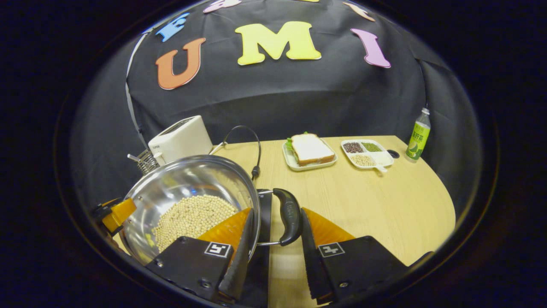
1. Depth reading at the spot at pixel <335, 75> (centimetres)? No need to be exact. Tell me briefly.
Approximately 46 cm.
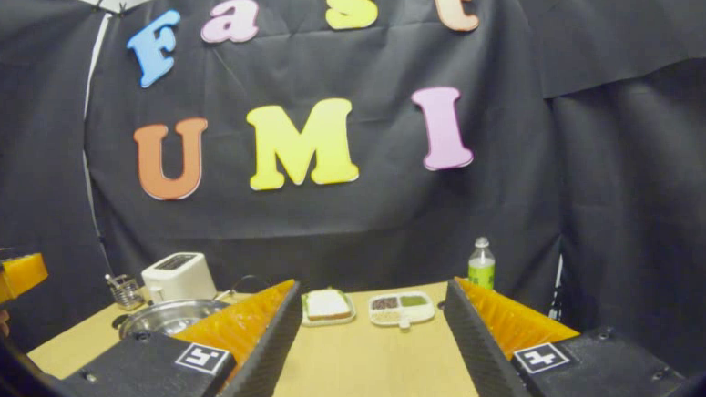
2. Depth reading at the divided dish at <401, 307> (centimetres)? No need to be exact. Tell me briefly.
Approximately 69 cm.
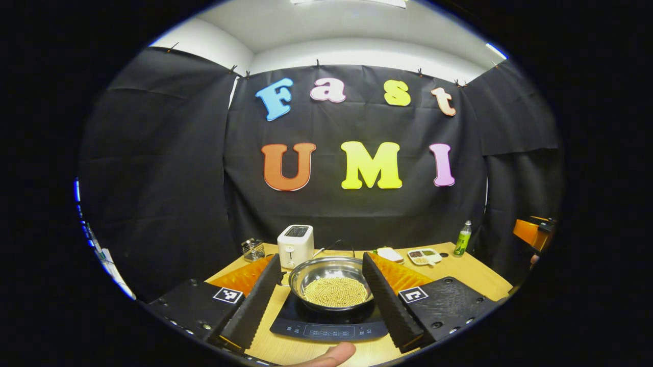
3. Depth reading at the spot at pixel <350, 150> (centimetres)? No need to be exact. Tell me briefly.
Approximately 88 cm.
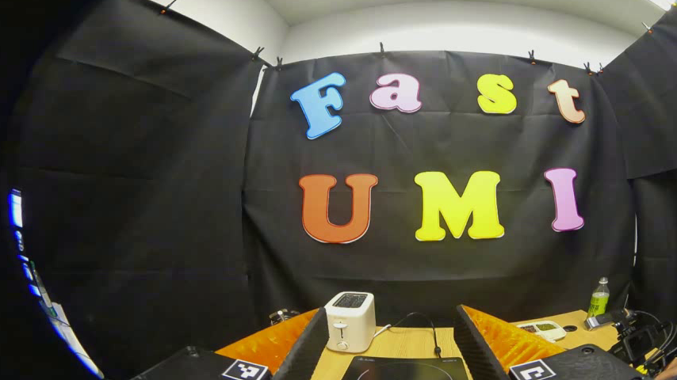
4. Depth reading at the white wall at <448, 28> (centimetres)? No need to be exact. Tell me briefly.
Approximately 134 cm.
